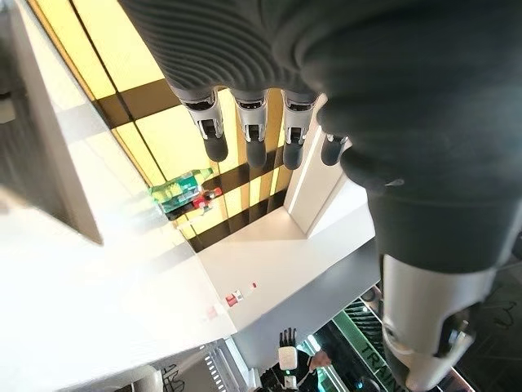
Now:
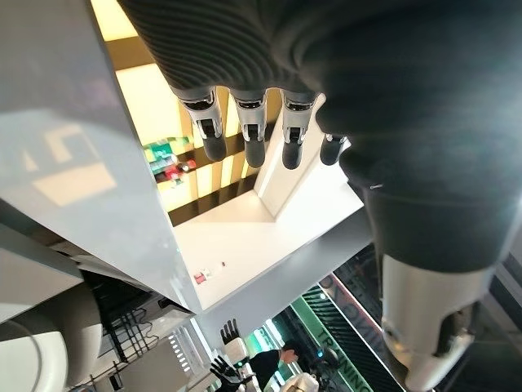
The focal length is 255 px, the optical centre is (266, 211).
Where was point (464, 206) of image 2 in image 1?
on the gripper
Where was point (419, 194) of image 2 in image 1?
on the gripper
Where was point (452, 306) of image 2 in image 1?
on the gripper
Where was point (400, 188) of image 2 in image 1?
on the gripper
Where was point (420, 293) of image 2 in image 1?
on the gripper
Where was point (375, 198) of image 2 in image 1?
on the gripper
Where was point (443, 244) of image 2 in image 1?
on the gripper
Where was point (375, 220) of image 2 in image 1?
on the gripper
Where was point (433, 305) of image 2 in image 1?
on the gripper
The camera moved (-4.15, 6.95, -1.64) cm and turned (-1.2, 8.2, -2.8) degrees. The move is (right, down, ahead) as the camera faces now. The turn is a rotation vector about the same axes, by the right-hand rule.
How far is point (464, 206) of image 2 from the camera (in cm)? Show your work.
Match in image 1: it moves with the camera, so can't triangulate
Depth by eye: about 6.4 cm
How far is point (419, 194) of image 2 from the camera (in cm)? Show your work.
Match in image 1: it moves with the camera, so can't triangulate
Depth by eye: about 6.6 cm
